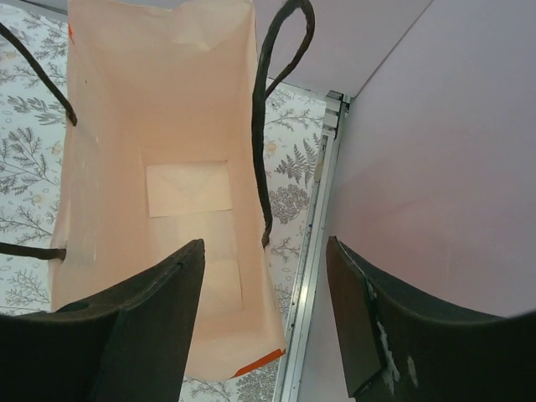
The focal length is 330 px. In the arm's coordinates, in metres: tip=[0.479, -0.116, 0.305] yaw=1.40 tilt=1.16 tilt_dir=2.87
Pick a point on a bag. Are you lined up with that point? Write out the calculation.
Bag: at (162, 172)
Going straight down, the gripper lands at: (219, 280)
Error right in the image ~ -0.081 m
Error up in the image ~ 0.140 m
Image right, in the arm's axes = (cos(yaw), sin(yaw)) = (cos(1.40), sin(1.40)) = (0.170, 0.985)
Image up, in the arm's axes = (-sin(yaw), cos(yaw)) = (-0.985, 0.170)
Move = error right * image right + error up * image up = -0.081 * (0.170, 0.985) + 0.140 * (-0.985, 0.170) = (-0.152, -0.056) m
Target = tip + move = (0.479, -0.116) + (-0.152, -0.056) = (0.327, -0.172) m
Length of the move = sqrt((-0.152)**2 + (-0.056)**2) = 0.162 m
Lined up (within 0.02 m)? 0.162 >= 0.02, so no
